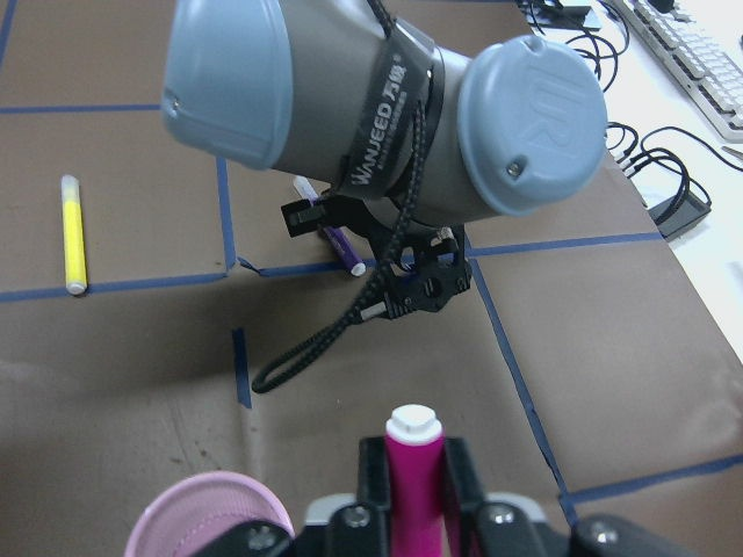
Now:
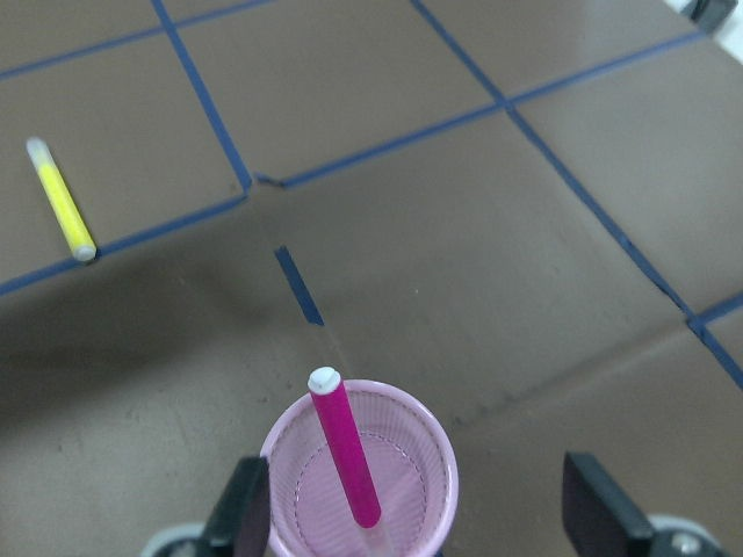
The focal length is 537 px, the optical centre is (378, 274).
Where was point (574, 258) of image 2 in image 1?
[481, 409]
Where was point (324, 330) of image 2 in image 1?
[250, 414]
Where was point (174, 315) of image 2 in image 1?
[130, 362]
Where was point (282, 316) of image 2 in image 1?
[219, 390]
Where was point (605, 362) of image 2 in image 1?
hidden
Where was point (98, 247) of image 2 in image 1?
[89, 285]
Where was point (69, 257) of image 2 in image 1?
[62, 286]
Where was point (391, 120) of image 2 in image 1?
hidden
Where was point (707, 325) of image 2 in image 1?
[575, 505]
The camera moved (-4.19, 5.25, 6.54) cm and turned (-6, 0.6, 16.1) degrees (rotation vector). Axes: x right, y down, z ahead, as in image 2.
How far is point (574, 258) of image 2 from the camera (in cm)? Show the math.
Match in image 1: (481, 409)
Lens distortion: small
Corrected for the turn = (481, 409) rotated by (6, -0.6, -16.1) degrees = (498, 319)
Shift in x = 498 - 574 = -76 px
Pixels from centre = 498 - 378 = 120 px
Depth = (focal length · move right - pixels from centre · move ahead) / shift = (537 · (-4.19) - 120 · 6.54) / (-76) = (-2250.03 - 784.8) / (-76) = -3034.83 / (-76) = 39.9 cm
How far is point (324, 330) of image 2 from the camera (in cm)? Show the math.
Match in image 1: (250, 414)
Lens distortion: small
Corrected for the turn = (250, 414) rotated by (6, -0.6, -16.1) degrees = (282, 386)
Shift in y = 386 - 330 = 56 px
Pixels from centre = 386 - 274 = 112 px
Depth = (focal length · move down - pixels from centre · move ahead) / shift = (537 · 5.25 - 112 · 6.54) / 56 = (2819.25 - 732.48) / 56 = 2086.77 / 56 = 37.3 cm
